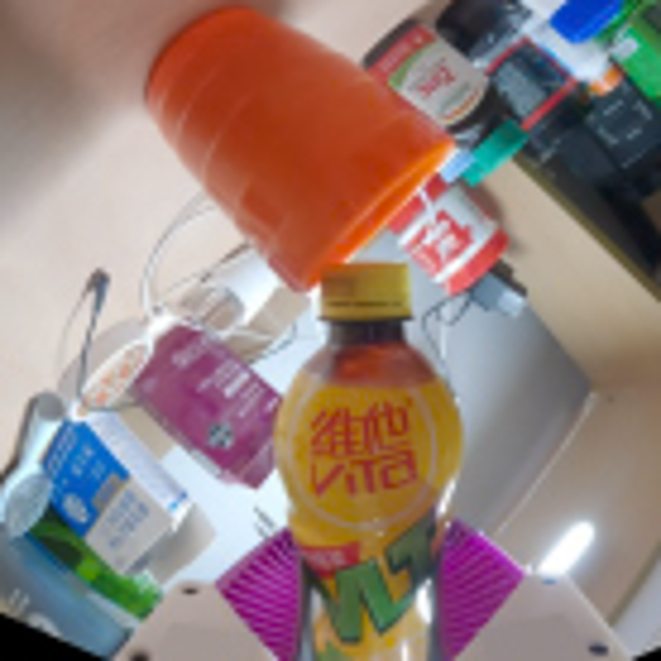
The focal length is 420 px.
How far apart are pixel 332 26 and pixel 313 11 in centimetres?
2.5

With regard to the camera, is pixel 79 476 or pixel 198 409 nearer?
pixel 79 476

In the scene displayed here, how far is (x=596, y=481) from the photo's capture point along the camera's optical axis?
1.290 feet

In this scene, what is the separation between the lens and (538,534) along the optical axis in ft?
1.366

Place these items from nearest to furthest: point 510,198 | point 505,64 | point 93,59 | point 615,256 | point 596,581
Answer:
point 93,59 → point 596,581 → point 505,64 → point 615,256 → point 510,198

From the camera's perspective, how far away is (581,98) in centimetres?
30.0

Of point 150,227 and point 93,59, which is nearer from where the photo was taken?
point 93,59

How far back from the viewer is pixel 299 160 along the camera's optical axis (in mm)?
102

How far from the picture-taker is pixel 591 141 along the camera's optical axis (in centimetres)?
42.0

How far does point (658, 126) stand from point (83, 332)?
25.56 inches

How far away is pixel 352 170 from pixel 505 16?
0.256m

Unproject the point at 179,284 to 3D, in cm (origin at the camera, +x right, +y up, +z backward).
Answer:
(-12.5, 3.8, -32.8)

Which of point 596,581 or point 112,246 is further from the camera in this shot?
point 596,581

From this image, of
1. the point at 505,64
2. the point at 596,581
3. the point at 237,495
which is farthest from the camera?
the point at 237,495

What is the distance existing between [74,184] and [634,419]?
57.4 cm

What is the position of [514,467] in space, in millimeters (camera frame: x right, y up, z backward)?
(306, -228, -627)

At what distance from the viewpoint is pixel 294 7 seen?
0.476ft

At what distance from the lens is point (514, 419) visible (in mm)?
640

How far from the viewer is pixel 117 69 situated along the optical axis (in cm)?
10.8

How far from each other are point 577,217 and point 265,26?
1.242ft

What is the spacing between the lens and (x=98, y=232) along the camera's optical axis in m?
0.180

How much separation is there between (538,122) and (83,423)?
486 mm

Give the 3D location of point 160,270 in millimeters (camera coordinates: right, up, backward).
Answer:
(-121, 43, -279)
